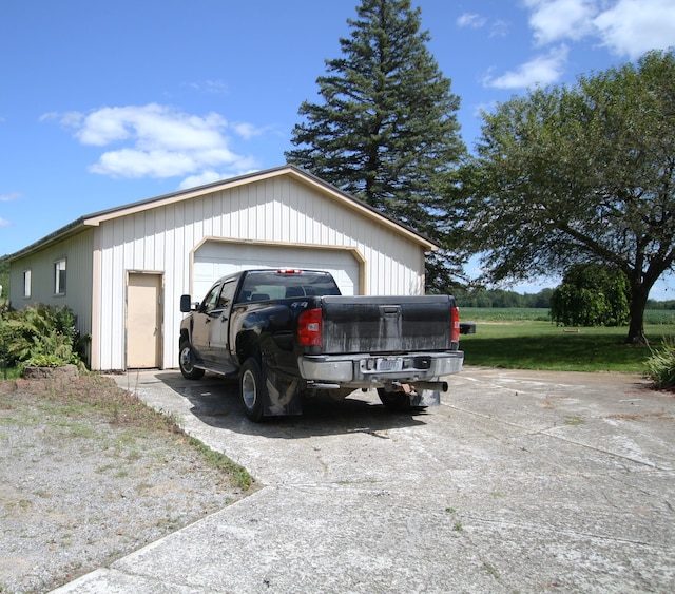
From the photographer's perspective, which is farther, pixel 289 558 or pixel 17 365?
pixel 17 365

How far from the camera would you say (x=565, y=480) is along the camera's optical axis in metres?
5.52

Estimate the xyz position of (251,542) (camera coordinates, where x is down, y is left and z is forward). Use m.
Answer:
(1.60, 0.56, 4.05)

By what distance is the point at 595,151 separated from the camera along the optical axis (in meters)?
16.4

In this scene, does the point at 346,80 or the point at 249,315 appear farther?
the point at 346,80

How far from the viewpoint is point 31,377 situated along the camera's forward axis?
10414mm

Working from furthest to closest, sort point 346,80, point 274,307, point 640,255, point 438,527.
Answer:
point 346,80
point 640,255
point 274,307
point 438,527

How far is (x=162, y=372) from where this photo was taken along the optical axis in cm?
1255

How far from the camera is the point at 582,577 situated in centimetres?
363

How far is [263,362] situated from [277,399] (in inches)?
18.8

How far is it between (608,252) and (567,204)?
2.71 metres

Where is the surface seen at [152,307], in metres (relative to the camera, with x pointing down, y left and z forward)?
(0.22, 3.87, 12.97)

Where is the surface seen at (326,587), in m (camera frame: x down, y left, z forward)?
(1.63, 0.06, 3.48)

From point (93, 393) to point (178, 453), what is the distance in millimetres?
3887

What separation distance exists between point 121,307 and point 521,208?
473 inches

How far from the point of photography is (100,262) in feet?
39.9

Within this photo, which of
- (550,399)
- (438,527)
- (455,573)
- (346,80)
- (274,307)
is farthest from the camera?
(346,80)

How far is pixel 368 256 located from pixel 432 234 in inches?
591

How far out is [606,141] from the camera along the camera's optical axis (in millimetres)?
16422

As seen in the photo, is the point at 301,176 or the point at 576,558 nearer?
the point at 576,558

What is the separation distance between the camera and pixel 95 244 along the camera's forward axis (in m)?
12.1

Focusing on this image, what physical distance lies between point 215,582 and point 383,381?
3.63 metres

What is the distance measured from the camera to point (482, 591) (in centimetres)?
347
